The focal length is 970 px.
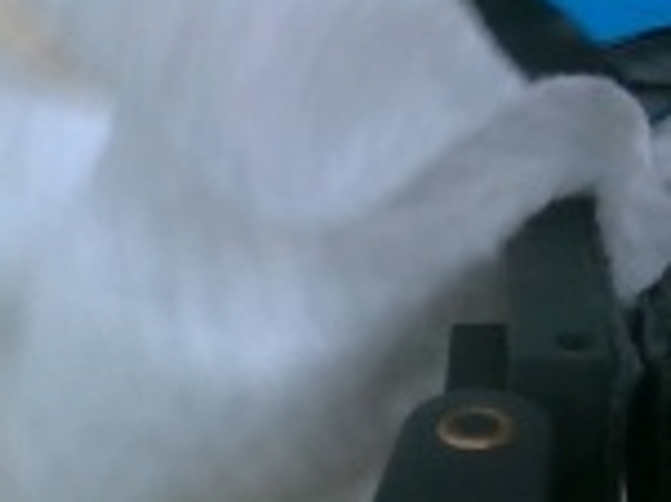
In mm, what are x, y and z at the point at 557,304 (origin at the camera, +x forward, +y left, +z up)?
(70, -16, -4)

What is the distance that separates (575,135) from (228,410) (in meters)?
0.04

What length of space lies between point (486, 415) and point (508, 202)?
23 millimetres

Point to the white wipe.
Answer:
[233,193]

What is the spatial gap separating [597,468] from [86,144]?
61 mm

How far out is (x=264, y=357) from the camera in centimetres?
8.5

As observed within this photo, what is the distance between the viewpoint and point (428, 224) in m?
0.08

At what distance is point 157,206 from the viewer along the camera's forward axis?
0.09 meters

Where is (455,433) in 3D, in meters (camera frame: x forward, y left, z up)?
(0.061, -0.008, -0.011)

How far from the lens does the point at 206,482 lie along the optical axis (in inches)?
3.53

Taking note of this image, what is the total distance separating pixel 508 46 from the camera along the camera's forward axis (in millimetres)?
94

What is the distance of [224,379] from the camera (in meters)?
0.09

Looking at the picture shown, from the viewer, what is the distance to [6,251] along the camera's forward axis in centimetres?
10.0

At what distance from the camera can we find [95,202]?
0.317 feet
